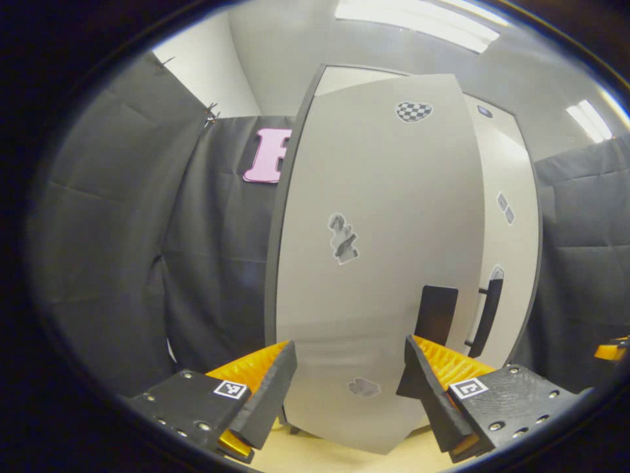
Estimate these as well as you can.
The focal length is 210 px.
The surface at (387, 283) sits 0.214 m from the camera.
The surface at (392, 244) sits 0.217 m from the camera.
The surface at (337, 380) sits 0.227 m from the camera.
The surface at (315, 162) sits 0.298 m from the camera.
